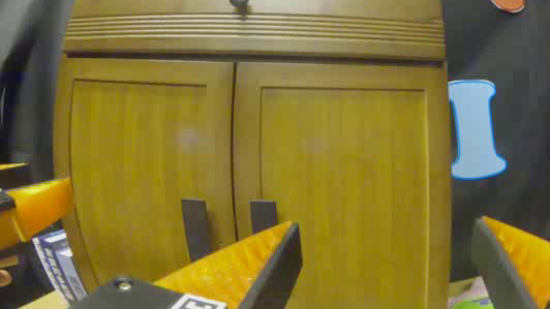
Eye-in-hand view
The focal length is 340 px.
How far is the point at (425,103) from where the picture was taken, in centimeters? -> 38.2 cm.
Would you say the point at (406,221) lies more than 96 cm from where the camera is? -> No.
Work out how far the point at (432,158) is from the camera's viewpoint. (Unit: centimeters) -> 38.4 cm.
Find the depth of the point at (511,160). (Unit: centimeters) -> 75.0 cm.
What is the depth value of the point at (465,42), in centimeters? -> 76.2 cm.
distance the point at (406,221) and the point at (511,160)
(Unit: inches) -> 23.5 in.
